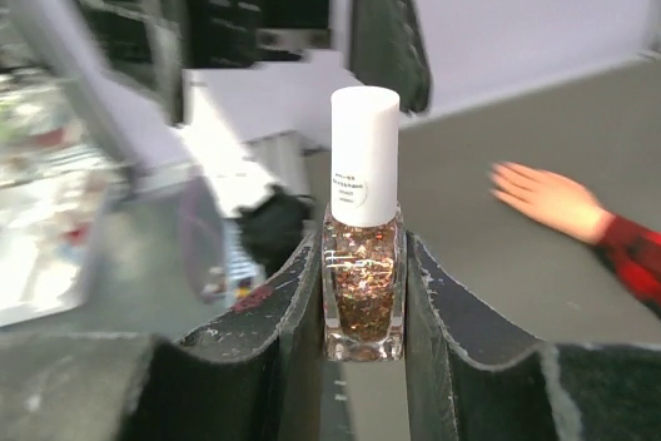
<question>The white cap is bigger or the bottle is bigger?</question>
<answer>the bottle</answer>
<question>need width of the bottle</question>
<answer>0.7 in</answer>
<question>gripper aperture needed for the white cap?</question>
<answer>0.6 in</answer>
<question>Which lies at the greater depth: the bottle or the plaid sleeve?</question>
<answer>the plaid sleeve</answer>
